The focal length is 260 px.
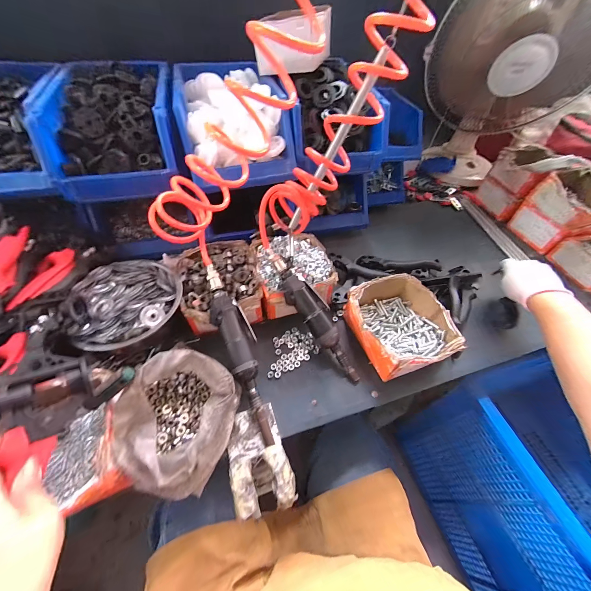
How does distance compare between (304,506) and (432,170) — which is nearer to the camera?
(304,506)

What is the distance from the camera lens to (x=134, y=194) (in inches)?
18.64

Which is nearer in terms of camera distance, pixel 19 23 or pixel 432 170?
pixel 19 23

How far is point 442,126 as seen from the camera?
946 mm

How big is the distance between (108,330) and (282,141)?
0.442 m

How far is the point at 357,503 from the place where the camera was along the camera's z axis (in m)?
0.441

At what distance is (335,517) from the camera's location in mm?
441

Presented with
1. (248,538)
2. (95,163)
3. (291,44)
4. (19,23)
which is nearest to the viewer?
(291,44)

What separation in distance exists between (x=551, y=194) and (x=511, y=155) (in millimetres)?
162

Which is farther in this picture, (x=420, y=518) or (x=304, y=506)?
(x=420, y=518)

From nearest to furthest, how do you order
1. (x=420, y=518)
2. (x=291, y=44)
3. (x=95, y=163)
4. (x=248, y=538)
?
(x=291, y=44) → (x=248, y=538) → (x=95, y=163) → (x=420, y=518)

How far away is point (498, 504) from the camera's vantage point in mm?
561

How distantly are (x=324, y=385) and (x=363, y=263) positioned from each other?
29.4cm

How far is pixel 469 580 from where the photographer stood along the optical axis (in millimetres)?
688

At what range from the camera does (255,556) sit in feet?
1.234

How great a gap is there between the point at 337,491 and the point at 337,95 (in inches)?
29.26

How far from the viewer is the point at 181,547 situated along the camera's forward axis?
0.359 meters

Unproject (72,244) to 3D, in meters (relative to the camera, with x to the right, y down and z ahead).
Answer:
(-0.414, -0.095, 0.487)

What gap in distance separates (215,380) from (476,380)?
0.534m

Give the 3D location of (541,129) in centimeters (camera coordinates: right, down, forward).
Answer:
(93.8, -63.3, 100.1)

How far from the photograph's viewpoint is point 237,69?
613mm

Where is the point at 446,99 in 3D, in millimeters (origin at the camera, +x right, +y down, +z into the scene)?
(525, -685, 914)

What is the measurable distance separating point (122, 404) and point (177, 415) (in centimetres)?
7.2
